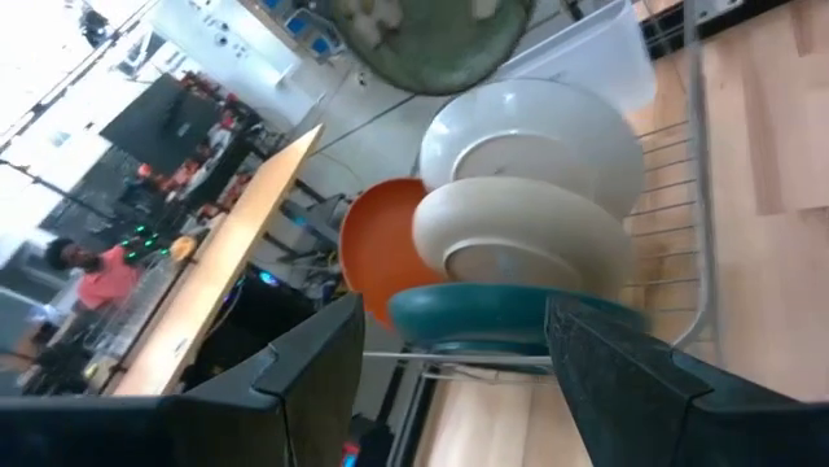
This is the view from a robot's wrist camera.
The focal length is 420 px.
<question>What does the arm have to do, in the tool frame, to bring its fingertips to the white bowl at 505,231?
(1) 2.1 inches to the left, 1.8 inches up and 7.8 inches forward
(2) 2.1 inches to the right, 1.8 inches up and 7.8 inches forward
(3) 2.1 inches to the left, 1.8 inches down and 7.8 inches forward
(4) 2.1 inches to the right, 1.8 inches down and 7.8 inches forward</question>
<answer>4</answer>
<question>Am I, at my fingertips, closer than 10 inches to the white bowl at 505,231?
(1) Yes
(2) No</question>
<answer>1</answer>
